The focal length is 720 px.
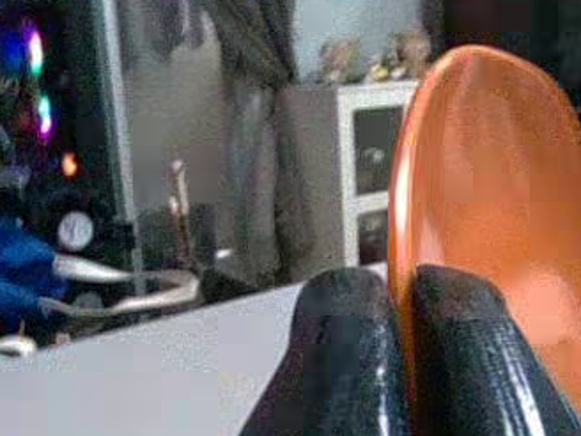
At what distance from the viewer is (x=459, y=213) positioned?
0.160 m

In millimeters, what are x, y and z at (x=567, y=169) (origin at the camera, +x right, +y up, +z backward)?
(79, 14, -200)

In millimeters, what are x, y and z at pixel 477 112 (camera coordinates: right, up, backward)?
(45, 26, -174)

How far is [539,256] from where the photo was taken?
193 mm

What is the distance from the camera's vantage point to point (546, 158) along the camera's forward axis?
0.198 m

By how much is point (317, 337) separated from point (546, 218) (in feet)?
0.456

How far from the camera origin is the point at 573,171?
201mm

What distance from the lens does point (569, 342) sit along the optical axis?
0.659ft

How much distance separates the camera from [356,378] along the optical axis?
0.067 meters

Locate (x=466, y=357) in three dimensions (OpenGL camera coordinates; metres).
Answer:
(0.017, -0.014, -0.070)

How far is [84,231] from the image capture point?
0.931m

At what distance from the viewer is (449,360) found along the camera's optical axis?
71 mm

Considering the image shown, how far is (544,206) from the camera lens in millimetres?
196
